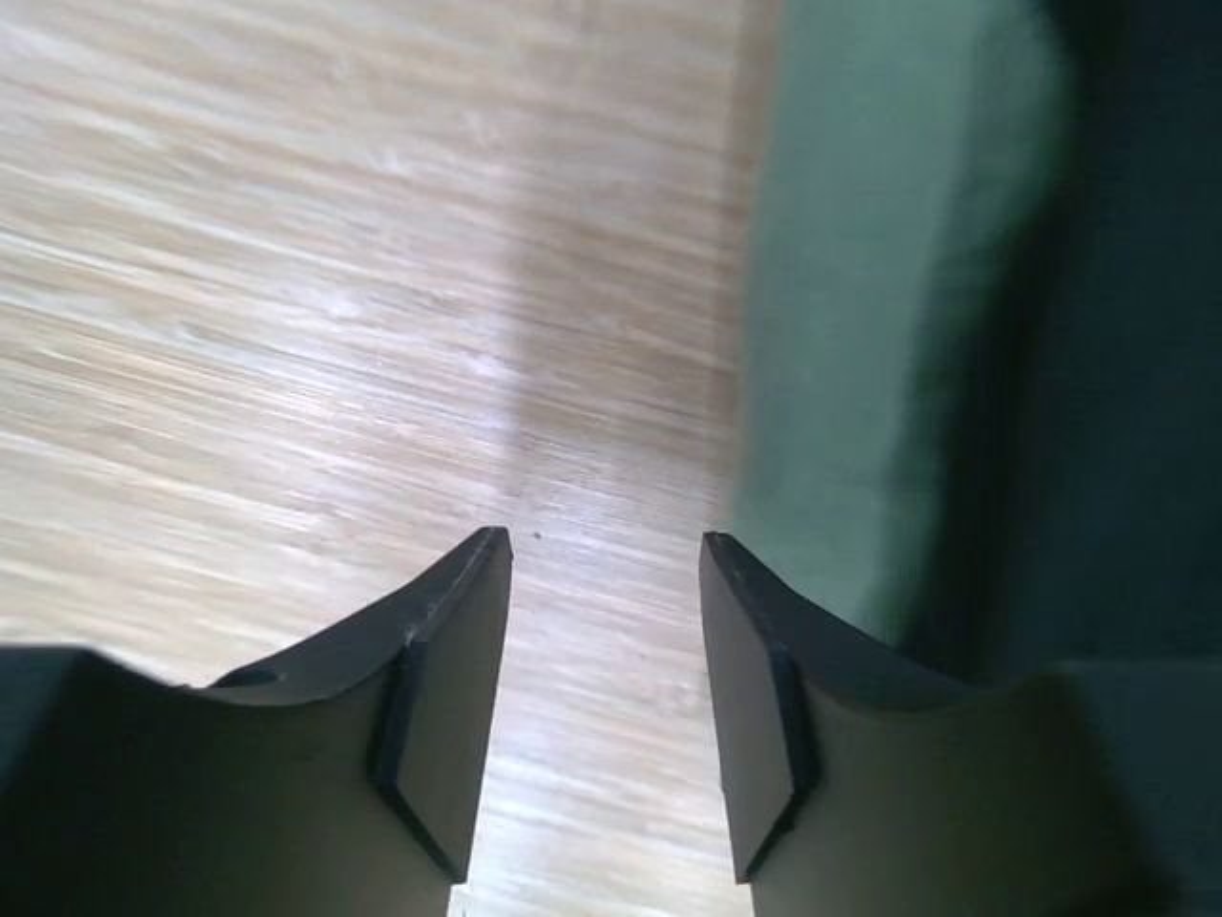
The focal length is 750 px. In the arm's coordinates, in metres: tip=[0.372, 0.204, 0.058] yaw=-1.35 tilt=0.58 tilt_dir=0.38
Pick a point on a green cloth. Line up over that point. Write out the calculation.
Green cloth: at (919, 119)
Where the gripper would land: (619, 479)
Offset right in the picture ≈ 0.063 m
Offset up in the picture ≈ 0.083 m
Picture right, in the arm's axes = (cos(yaw), sin(yaw)) = (cos(-1.35), sin(-1.35)) = (0.219, -0.976)
Picture up, in the arm's axes = (-sin(yaw), cos(yaw)) = (0.976, 0.219)
Move = offset right · picture right + offset up · picture up = 0.063 · (0.219, -0.976) + 0.083 · (0.976, 0.219) = (0.095, -0.043) m
Target = tip + move = (0.372, 0.204) + (0.095, -0.043) = (0.467, 0.161) m
Distance to move = √(0.095² + (-0.043)²) = 0.104 m
Already lined up (within 0.02 m)? 0.104 ≥ 0.02, so no
